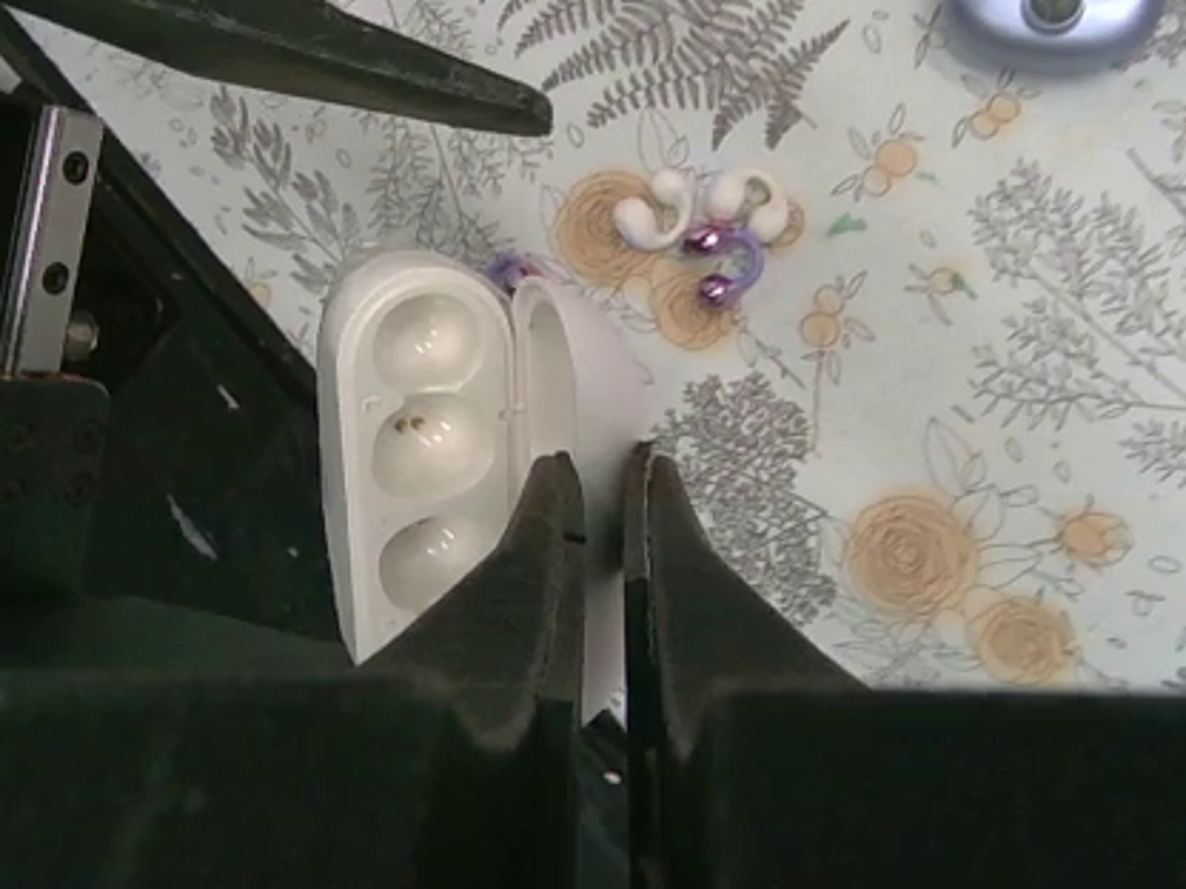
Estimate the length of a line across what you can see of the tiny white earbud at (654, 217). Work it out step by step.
True size ≈ 2.8 cm
Edges: (624, 241), (692, 188)
Size in pixels = √((692 - 624)² + (241 - 188)²) = 86 px
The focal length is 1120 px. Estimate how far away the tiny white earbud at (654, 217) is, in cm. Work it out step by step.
Distance = focal length × true size / size in pixels = 1120 × 2.8 / 86 = 36.5 cm
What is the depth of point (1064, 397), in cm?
34.7
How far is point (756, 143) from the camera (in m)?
0.378
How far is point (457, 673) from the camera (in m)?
0.077
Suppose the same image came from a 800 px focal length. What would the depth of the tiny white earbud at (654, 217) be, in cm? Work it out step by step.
Distance = focal length × true size / size in pixels = 800 × 2.8 / 86 = 26.0 cm
